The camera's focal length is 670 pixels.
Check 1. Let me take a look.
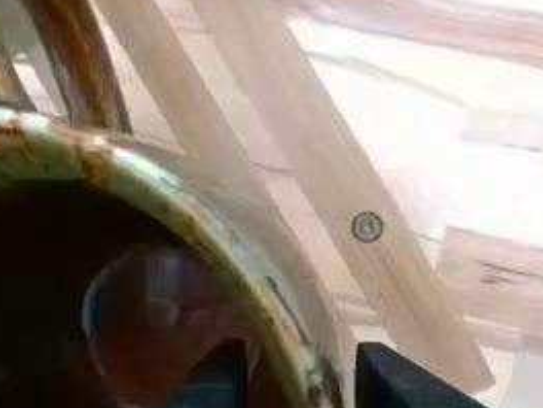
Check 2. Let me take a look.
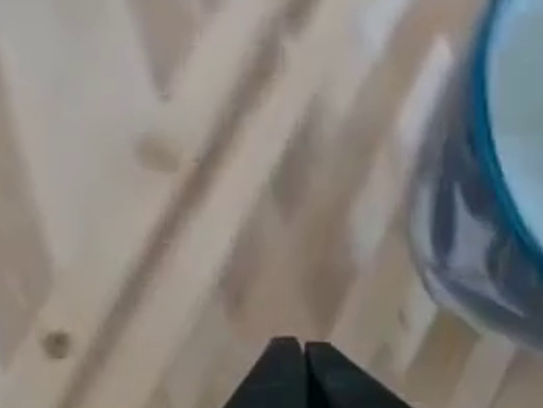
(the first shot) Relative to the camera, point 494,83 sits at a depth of 35 cm.
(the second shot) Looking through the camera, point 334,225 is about 22 cm away.
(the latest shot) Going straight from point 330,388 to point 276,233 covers 14 cm.
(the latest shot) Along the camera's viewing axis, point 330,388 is 8 cm out.
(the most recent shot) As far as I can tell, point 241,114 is 23 cm from the camera.
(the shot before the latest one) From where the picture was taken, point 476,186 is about 35 cm away.
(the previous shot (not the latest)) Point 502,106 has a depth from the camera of 34 cm.
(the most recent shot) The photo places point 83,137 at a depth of 41 cm.
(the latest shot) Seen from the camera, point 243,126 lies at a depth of 22 cm.
